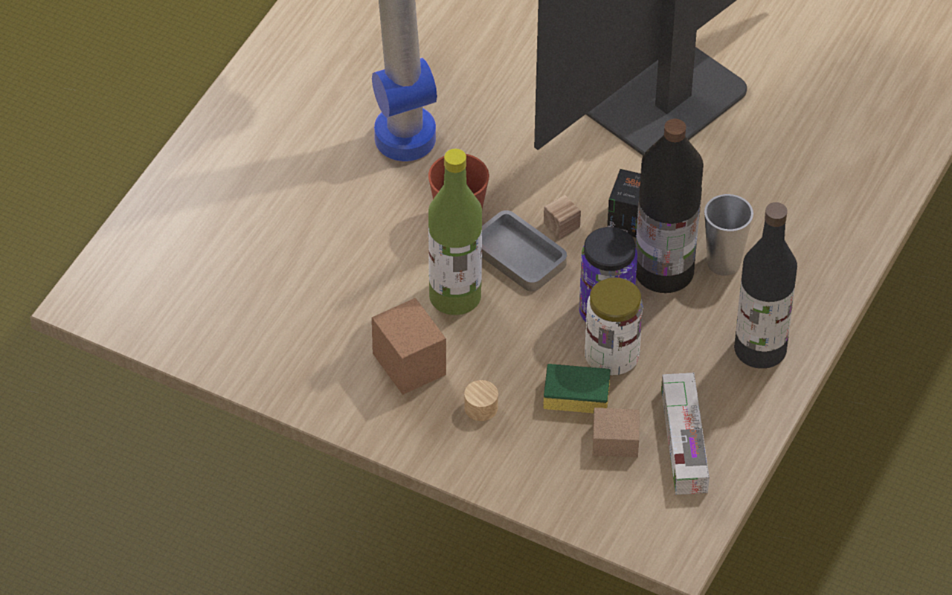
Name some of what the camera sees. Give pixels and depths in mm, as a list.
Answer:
- monitor [628,68]: 4886 mm

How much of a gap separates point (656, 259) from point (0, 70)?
180.0 cm

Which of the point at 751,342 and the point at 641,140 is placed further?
the point at 641,140

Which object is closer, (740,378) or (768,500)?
(740,378)

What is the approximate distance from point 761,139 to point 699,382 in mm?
481

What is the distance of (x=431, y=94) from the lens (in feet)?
15.99

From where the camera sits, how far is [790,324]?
4.67m

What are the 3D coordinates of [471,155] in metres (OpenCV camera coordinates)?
(-0.007, -0.208, 4.827)

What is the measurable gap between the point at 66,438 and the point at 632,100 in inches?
46.99

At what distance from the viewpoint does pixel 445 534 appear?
17.788 feet

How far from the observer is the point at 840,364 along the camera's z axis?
18.545 feet

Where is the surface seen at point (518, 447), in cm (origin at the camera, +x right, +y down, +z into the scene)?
(6.0, 21.0, 461.2)

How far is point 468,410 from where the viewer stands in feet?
15.20

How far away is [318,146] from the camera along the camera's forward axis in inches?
195.68

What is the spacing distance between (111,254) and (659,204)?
0.82 meters

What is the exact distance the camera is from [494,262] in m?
4.81

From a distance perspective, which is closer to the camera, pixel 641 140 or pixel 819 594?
pixel 641 140

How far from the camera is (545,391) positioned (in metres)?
4.63
